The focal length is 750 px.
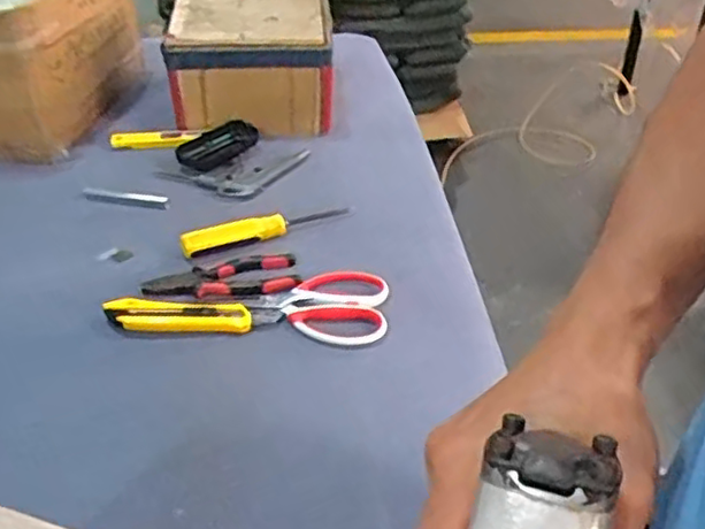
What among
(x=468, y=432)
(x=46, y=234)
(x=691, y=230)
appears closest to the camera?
(x=468, y=432)

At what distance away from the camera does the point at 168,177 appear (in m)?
0.930

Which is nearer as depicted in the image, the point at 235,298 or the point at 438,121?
the point at 235,298

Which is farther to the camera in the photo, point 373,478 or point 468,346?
point 468,346

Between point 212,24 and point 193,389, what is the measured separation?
549 millimetres

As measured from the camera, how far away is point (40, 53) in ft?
2.941

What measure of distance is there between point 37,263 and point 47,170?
227 millimetres

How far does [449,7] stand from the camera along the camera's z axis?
2.318 meters

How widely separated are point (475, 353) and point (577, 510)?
0.471 m

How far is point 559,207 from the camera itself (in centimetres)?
229.6

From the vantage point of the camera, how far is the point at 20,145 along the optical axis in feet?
3.354

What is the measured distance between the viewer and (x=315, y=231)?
838 millimetres

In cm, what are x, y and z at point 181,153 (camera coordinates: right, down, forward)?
(-22.0, -14.2, 95.9)

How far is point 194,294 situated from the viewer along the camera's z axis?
74.9cm

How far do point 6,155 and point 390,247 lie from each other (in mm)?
572

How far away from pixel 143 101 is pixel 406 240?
19.39 inches

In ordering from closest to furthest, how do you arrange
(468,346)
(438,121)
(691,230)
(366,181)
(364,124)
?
1. (691,230)
2. (468,346)
3. (366,181)
4. (364,124)
5. (438,121)

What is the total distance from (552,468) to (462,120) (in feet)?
7.640

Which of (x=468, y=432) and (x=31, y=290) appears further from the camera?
(x=31, y=290)

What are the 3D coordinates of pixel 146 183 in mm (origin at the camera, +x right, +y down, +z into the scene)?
(-254, -100, 923)

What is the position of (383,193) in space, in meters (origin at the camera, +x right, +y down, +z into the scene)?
(0.038, -0.087, 0.919)

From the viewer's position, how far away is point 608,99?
266.9cm

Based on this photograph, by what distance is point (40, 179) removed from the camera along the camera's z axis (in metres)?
0.918
